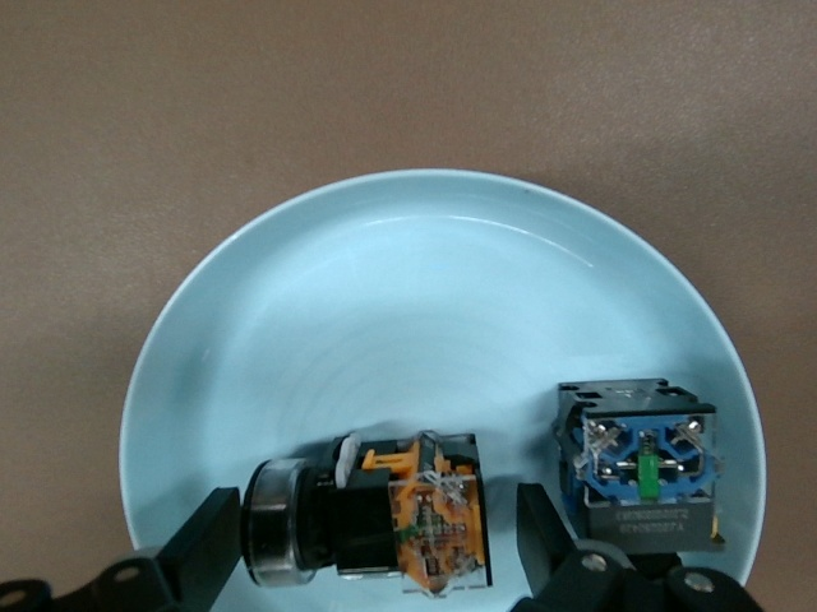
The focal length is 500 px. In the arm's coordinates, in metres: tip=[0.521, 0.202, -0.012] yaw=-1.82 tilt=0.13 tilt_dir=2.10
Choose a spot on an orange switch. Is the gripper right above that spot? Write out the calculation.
Orange switch: pixel (383, 510)
Spot straight below the gripper: (381, 498)
Offset right in the picture ≈ 0.006 m
Offset up in the picture ≈ 0.015 m, after correcting for the viewing angle (in raw pixels, the point is below the landing spot)
Picture right, in the arm's axes = (cos(yaw), sin(yaw)) = (cos(-1.82), sin(-1.82)) = (-0.247, -0.969)
Picture up, in the arm's axes = (-sin(yaw), cos(yaw)) = (0.969, -0.247)
Move = offset right × picture right + offset up × picture up = 0.006 × (-0.247, -0.969) + 0.015 × (0.969, -0.247) = (0.013, -0.010) m
Goal = tip + move = (0.521, 0.202) + (0.013, -0.010) = (0.534, 0.192) m
Length of the move = √(0.013² + (-0.010)²) = 0.016 m
Lined up (within 0.02 m)? 0.016 < 0.02, so yes
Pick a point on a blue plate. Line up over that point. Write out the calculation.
Blue plate: pixel (433, 320)
Spot straight below the gripper: (381, 498)
Offset right in the picture ≈ 0.018 m
Offset up in the picture ≈ 0.061 m
Picture right, in the arm's axes = (cos(yaw), sin(yaw)) = (cos(-1.82), sin(-1.82)) = (-0.247, -0.969)
Picture up, in the arm's axes = (-sin(yaw), cos(yaw)) = (0.969, -0.247)
Move = offset right × picture right + offset up × picture up = 0.018 × (-0.247, -0.969) + 0.061 × (0.969, -0.247) = (0.055, -0.033) m
Goal = tip + move = (0.521, 0.202) + (0.055, -0.033) = (0.576, 0.169) m
Length of the move = √(0.055² + (-0.033)²) = 0.064 m
Already lined up (within 0.02 m)? 0.064 ≥ 0.02, so no
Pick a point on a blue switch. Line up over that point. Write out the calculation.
Blue switch: pixel (640, 473)
Spot straight below the gripper: (381, 498)
Offset right in the picture ≈ 0.072 m
Offset up in the picture ≈ 0.026 m
Picture right, in the arm's axes = (cos(yaw), sin(yaw)) = (cos(-1.82), sin(-1.82)) = (-0.247, -0.969)
Picture up, in the arm's axes = (-sin(yaw), cos(yaw)) = (0.969, -0.247)
Move = offset right × picture right + offset up × picture up = 0.072 × (-0.247, -0.969) + 0.026 × (0.969, -0.247) = (0.007, -0.076) m
Goal = tip + move = (0.521, 0.202) + (0.007, -0.076) = (0.528, 0.126) m
Length of the move = √(0.007² + (-0.076)²) = 0.076 m
Already lined up (within 0.02 m)? 0.076 ≥ 0.02, so no
